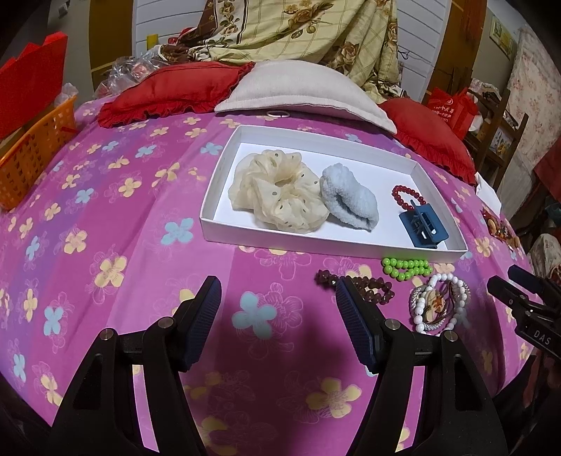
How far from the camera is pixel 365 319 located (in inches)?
3.01

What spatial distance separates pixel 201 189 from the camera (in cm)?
25.6

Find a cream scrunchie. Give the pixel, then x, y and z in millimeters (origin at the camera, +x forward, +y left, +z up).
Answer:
[277, 189], at (216, 0, 40)

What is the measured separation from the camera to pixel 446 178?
0.402m

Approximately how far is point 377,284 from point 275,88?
1.391 ft

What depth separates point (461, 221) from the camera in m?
0.300

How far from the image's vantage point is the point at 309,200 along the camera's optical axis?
224mm

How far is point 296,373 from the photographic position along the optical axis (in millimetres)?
143

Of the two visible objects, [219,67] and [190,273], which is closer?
[190,273]

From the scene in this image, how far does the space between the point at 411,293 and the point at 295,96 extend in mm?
425

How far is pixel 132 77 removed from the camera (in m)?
0.553

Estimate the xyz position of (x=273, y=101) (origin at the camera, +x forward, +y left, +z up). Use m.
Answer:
(0.402, 0.009, 0.272)

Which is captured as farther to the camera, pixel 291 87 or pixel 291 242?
pixel 291 87

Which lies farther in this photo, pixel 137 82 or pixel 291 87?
pixel 137 82

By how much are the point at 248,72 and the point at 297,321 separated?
0.538m

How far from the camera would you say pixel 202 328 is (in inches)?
3.25

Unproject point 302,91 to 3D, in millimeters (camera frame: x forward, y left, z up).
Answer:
(399, -53, 301)

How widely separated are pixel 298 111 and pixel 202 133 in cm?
25.1
